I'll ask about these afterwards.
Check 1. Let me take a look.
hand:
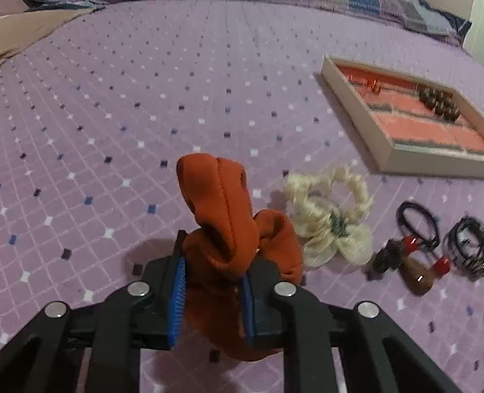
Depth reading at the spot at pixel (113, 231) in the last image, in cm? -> 18.3cm.
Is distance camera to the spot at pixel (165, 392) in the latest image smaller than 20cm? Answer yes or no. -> Yes.
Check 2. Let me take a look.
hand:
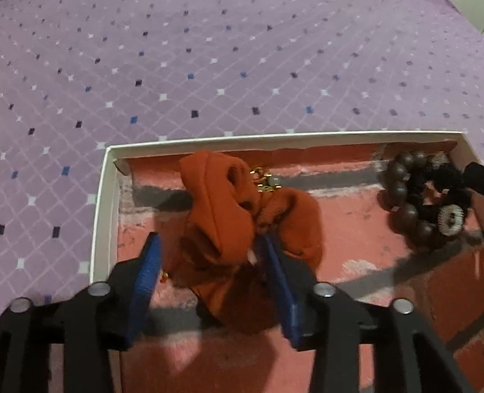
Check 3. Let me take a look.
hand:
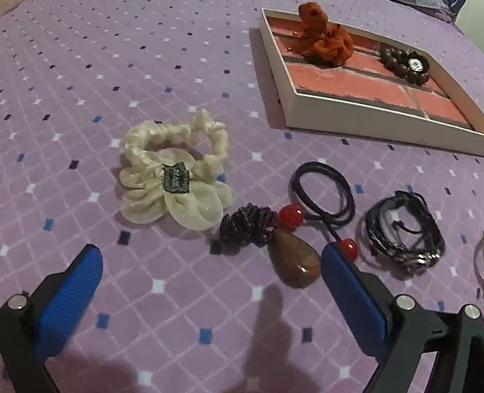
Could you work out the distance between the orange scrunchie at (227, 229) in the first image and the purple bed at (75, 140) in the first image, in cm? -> 23.8cm.
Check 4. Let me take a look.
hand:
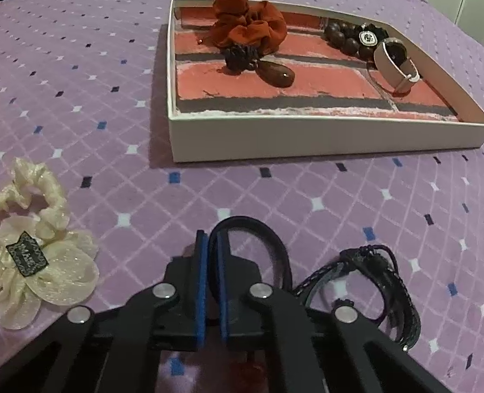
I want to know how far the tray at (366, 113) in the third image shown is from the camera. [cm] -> 21.5cm.
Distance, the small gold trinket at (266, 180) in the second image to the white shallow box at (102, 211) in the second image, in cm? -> 11.1cm.
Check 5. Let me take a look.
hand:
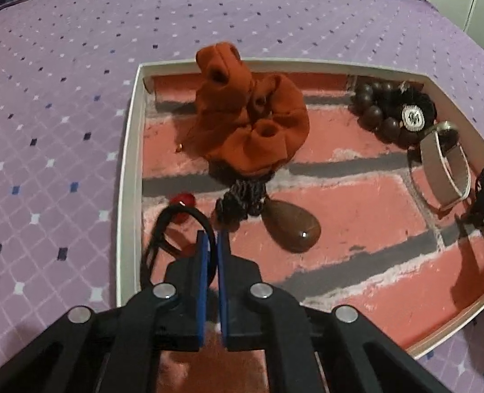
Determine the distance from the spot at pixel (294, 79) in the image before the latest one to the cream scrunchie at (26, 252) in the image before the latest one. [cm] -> 23.9cm.
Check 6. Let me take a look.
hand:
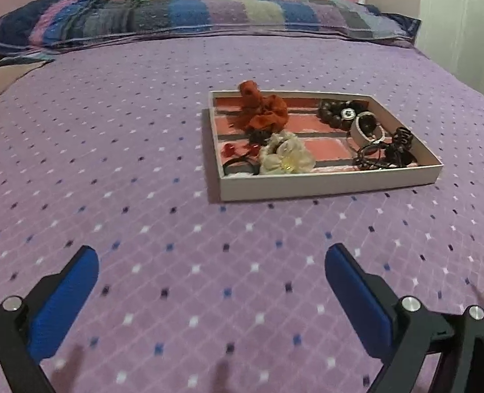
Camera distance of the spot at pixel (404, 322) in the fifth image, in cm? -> 13.5cm.
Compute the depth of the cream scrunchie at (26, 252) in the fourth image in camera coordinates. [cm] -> 9.6cm.
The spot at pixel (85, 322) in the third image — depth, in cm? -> 11.7cm.
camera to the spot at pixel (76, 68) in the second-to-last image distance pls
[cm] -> 25.1cm.
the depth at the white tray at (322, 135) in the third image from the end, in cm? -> 15.9cm.
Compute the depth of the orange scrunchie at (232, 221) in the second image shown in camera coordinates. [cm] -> 11.3cm.
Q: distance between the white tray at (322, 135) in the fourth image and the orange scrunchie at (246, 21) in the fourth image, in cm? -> 16.4cm.
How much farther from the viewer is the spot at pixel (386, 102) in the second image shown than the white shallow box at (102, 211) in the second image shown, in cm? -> 12.7cm.
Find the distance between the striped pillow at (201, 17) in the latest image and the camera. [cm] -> 94.3cm.
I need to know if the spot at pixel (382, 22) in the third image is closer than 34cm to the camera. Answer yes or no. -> No.
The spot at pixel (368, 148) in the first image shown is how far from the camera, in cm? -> 29.1cm.
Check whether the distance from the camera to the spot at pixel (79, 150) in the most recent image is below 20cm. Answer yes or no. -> No.
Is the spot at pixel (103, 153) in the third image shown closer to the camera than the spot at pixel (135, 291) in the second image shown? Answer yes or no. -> No.
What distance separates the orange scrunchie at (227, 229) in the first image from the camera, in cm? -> 9.0cm.
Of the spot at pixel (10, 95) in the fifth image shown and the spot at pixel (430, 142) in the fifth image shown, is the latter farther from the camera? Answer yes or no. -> No.
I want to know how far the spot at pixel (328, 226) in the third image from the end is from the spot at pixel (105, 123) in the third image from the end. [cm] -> 16.2cm.
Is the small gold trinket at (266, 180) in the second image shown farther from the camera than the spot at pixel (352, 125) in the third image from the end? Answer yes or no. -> Yes.
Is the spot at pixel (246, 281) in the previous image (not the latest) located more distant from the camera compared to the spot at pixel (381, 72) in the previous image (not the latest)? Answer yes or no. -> No.
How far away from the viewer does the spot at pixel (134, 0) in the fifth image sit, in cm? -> 40.2cm.
